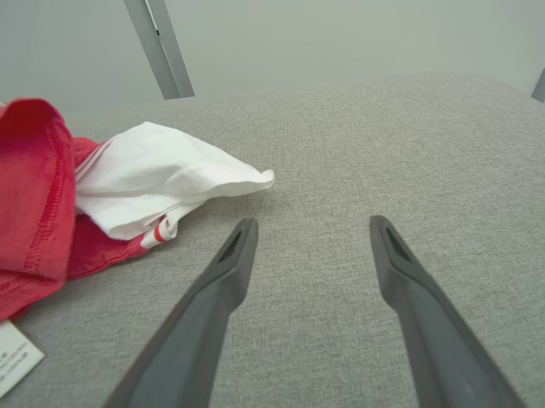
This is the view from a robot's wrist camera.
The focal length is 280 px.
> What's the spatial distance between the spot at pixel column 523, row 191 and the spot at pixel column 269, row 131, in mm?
209 millimetres
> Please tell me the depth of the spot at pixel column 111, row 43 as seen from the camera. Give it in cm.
60.7 centimetres
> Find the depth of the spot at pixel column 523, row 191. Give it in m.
0.179 metres
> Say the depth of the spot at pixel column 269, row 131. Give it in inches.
10.6 inches
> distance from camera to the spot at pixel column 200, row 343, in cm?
6.4 centimetres
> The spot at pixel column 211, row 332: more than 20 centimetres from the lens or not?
No
